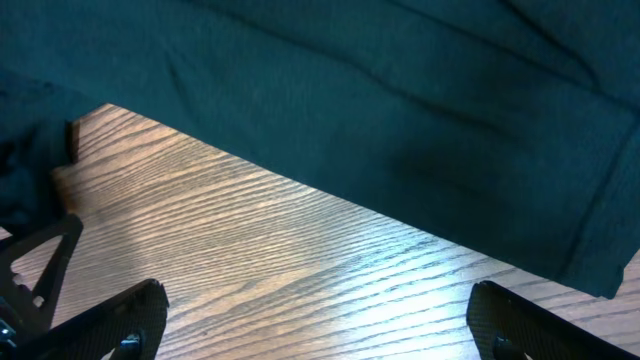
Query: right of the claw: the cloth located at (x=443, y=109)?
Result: Yep.
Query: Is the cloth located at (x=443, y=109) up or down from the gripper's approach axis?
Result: Up.
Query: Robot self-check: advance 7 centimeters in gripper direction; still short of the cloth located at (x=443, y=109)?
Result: Yep.
